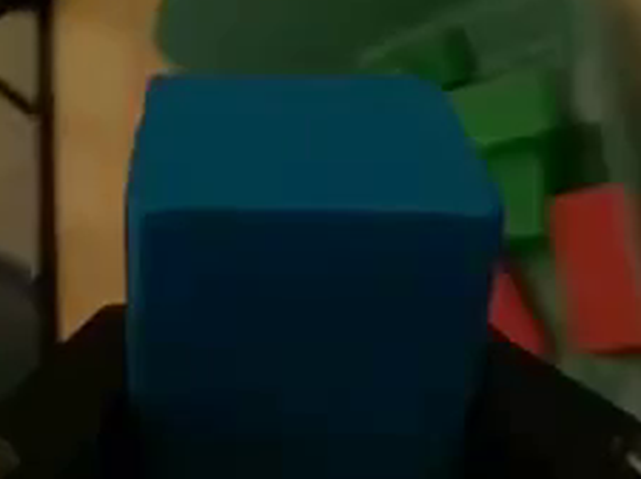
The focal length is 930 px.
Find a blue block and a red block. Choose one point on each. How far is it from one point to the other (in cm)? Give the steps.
Blue block: at (314, 212), depth ≈ 7.2 cm
Red block: at (611, 326), depth ≈ 33.3 cm
Difference across the image ≈ 14.9 cm
Depth difference = 33.3 - 7.2 = 26.1 cm
Total distance = sqrt(difference across the image^2 + depth difference^2) = sqrt(14.9^2 + 26.1^2) = 30.1 cm
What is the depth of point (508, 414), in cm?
7.6
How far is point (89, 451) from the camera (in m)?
0.068
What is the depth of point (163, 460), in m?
0.083
